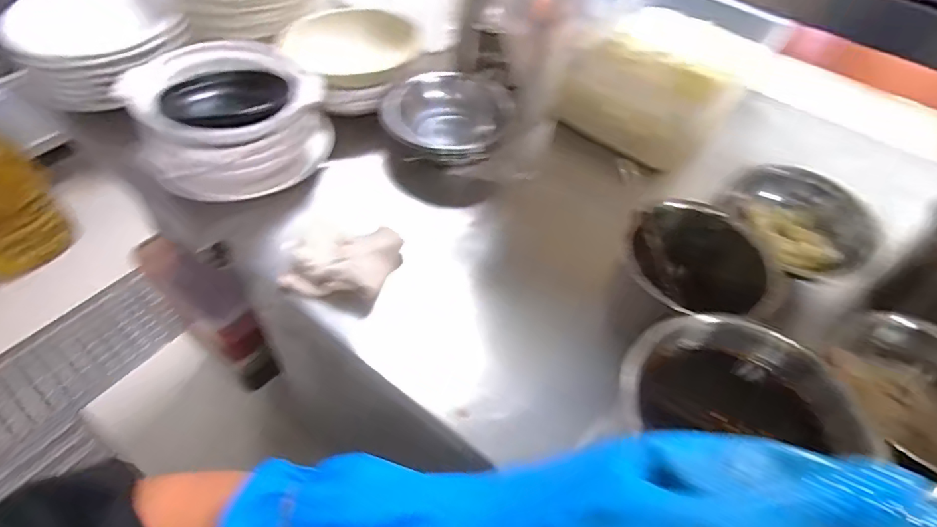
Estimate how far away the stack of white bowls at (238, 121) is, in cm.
67.6
